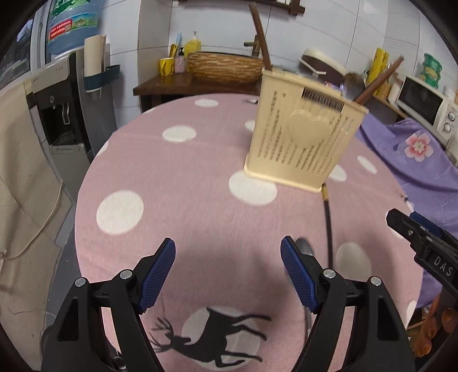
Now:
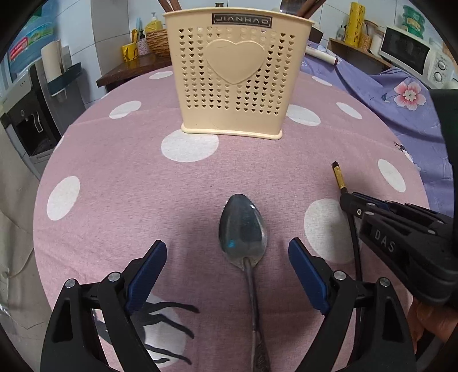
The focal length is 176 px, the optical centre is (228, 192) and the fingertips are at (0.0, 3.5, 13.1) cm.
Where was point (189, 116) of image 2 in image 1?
[256, 163]
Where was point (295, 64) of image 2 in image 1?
[347, 141]
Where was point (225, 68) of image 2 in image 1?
[299, 134]
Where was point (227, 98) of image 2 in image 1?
[292, 156]
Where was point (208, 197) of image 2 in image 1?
[275, 236]
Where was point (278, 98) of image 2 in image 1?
[328, 163]
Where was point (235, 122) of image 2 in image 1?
[291, 175]
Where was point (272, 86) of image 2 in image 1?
[327, 153]
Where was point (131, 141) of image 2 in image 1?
[196, 172]
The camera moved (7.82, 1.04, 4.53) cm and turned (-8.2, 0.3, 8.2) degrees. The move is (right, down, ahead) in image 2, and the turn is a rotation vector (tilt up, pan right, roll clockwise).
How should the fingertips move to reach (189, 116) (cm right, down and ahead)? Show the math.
Match in image 1: (256, 163)
Lens distortion: small
Without the rotation = (256, 163) rotated by (8.2, -0.3, -8.2) degrees = (250, 133)
Shift in x = 250 - 189 = 61 px
Pixels from centre = 250 - 228 = 22 px
Depth = (focal length × move right - pixels from centre × move ahead) / shift = (176 × 7.82 - 22 × 4.53) / 61 = (1376.32 - 99.66) / 61 = 1276.66 / 61 = 20.9 cm
Right of the camera ≈ -5.0 cm
Down from the camera ≈ -9.9 cm
From the fingertips = (right, down, depth) - fingertips = (-5.0, -9.9, 20.9) - (0.0, 3.5, 13.1) = (-5.0, -13.4, 7.8) cm
Would the fingertips close on that exact spot? no
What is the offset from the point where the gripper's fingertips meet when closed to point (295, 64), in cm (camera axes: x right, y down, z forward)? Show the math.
Match in image 1: (347, 141)
Lens distortion: too large to triangulate
Depth by eye ≈ 13.1 cm
Right of the camera ≈ 6.6 cm
Down from the camera ≈ -12.7 cm
From the fingertips = (right, down, depth) - fingertips = (6.6, -12.7, 13.1) - (0.0, 3.5, 13.1) = (6.6, -16.2, 0.0) cm
Would the fingertips close on that exact spot? no
